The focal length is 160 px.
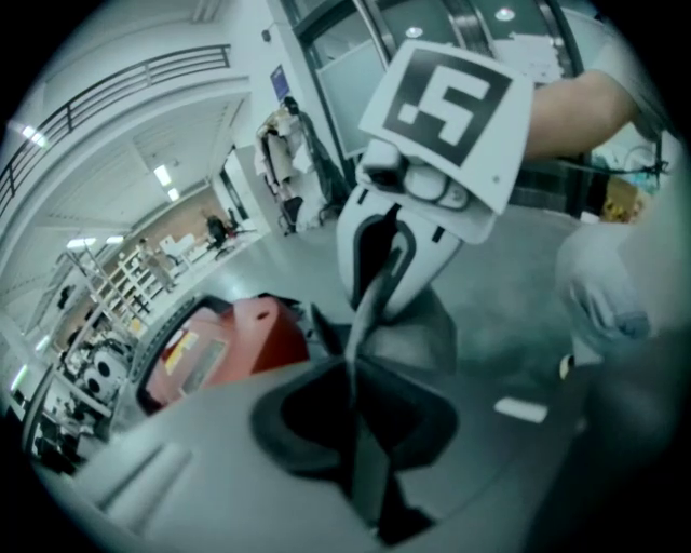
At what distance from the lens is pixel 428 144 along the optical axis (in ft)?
0.22

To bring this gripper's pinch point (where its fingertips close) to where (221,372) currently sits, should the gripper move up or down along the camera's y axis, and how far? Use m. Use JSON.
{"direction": "down", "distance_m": 0.029}

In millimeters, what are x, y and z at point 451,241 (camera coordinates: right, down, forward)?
(70, -24, 96)

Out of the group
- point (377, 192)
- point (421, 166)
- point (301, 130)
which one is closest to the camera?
point (421, 166)

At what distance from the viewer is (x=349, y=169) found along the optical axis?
1.76 m

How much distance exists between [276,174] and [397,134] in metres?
2.09

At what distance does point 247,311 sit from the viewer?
0.17 meters

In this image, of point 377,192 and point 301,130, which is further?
point 301,130

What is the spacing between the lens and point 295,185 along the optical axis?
1.73 meters

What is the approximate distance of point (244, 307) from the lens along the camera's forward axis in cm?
17.9

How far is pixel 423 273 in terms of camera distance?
112mm

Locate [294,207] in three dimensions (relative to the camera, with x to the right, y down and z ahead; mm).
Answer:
(-586, -769, 1682)

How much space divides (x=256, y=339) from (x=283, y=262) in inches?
47.38

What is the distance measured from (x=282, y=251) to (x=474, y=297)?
1.46 meters

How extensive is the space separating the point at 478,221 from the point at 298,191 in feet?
6.70

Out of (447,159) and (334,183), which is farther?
(334,183)

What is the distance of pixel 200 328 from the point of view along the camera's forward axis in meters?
0.17

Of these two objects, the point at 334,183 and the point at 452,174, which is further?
the point at 334,183

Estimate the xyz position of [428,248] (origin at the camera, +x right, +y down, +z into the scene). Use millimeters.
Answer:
(57, -20, 107)

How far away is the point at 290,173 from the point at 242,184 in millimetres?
1062

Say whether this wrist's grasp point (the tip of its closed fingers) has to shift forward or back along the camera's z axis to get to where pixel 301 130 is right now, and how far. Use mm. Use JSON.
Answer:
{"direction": "forward", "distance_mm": 1118}

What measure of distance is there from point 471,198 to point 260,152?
231.7 centimetres

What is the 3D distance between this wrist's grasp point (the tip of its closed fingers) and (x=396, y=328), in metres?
0.05

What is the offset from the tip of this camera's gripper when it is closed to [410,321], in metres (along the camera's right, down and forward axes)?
(0.054, -0.010, 0.040)

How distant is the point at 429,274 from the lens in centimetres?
11.0

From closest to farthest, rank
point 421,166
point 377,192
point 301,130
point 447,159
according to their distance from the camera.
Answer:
1. point 447,159
2. point 421,166
3. point 377,192
4. point 301,130

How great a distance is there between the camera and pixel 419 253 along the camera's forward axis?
11.1cm
